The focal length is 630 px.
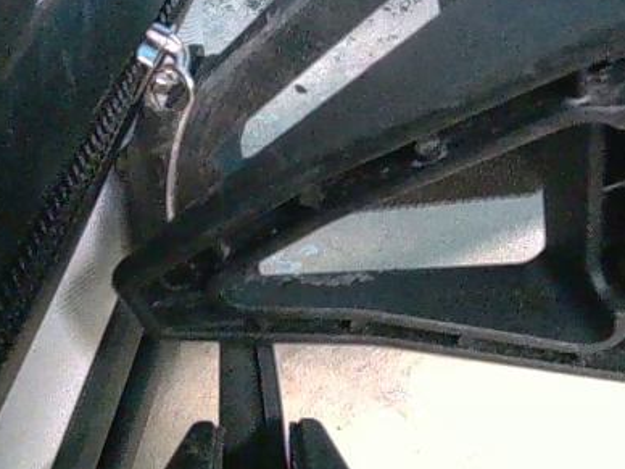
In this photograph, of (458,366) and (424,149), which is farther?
(458,366)

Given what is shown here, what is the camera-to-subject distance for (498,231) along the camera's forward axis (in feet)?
0.688

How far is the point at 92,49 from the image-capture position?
0.086m

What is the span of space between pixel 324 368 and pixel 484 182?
7.7cm

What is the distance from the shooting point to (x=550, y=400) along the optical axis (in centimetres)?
17.6

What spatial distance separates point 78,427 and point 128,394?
1.4 centimetres

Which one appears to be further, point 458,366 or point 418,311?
point 458,366

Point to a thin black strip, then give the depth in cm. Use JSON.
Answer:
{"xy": [252, 390], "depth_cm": 9.3}

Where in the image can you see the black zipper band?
(24, 286)

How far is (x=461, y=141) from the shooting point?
65 mm

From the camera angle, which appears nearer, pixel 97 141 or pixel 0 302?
pixel 0 302

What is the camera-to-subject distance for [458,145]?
0.066 m

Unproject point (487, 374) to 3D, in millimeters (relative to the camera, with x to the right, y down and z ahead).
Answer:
(48, 39, 180)

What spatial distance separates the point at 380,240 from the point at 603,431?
8.1 cm

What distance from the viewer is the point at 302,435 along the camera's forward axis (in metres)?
0.085

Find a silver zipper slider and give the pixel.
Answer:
[161,52]

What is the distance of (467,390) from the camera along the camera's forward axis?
17.7cm

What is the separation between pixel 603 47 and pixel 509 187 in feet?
0.253

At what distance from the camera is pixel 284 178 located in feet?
0.248

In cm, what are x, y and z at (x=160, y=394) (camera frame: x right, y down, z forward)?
(-4.0, 4.2, 16.3)
